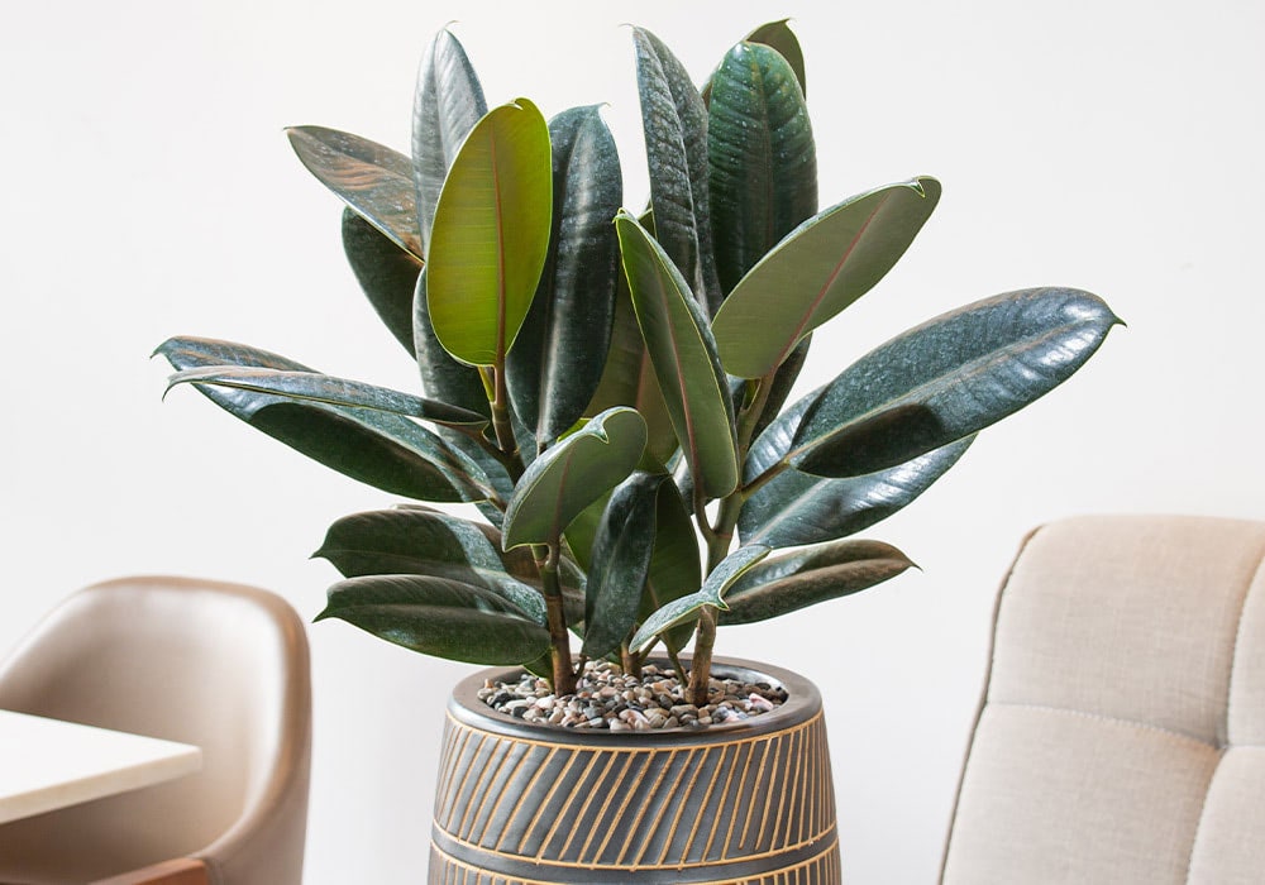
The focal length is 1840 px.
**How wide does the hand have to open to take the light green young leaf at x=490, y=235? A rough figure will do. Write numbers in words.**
eight centimetres

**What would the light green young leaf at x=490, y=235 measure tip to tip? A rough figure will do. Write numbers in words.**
eighteen centimetres

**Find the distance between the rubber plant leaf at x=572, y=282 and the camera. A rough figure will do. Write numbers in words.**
one hundred twenty-nine centimetres

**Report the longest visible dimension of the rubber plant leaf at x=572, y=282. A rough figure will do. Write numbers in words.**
twenty-four centimetres

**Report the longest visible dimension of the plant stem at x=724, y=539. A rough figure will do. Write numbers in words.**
twenty-five centimetres

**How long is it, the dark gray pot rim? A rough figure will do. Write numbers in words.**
twenty-six centimetres

